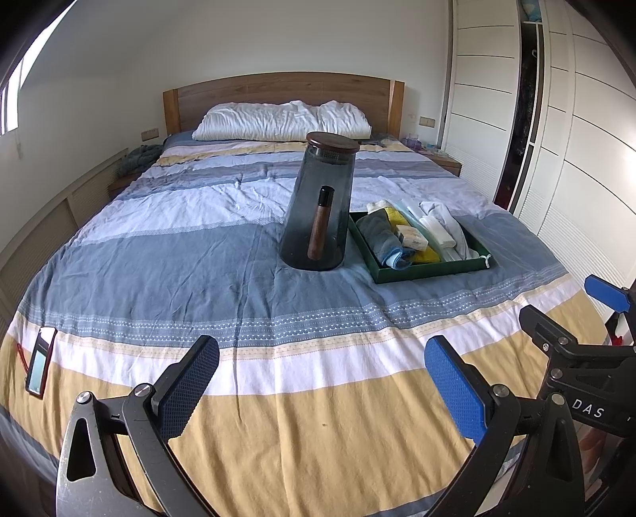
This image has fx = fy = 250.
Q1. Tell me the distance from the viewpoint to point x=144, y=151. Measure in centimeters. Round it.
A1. About 137cm.

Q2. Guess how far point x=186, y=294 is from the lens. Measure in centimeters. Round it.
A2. About 38cm.

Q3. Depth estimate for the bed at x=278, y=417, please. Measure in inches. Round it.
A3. About 10in.

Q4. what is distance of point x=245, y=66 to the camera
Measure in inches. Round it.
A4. About 49in.

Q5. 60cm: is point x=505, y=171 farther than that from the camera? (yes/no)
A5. Yes.

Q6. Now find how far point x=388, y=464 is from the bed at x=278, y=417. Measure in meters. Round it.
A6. About 0.14m.

